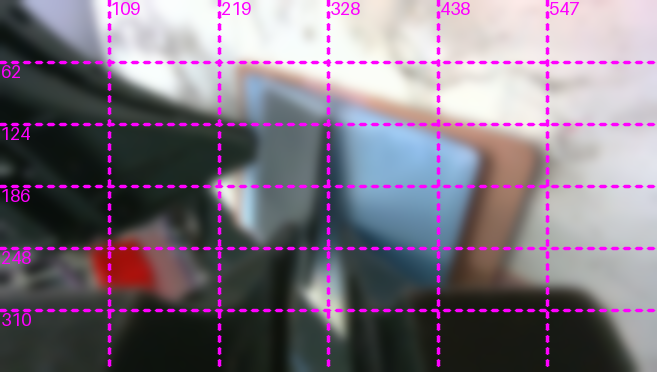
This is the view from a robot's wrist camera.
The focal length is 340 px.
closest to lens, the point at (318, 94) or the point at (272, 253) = the point at (272, 253)
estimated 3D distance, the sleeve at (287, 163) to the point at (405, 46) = 7.8 cm
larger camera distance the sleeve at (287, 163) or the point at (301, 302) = the point at (301, 302)
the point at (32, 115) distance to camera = 13.0 cm
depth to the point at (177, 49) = 25.8 cm
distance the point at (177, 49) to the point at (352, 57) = 19.1 cm
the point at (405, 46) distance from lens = 10.9 cm
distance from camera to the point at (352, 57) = 12.7 cm
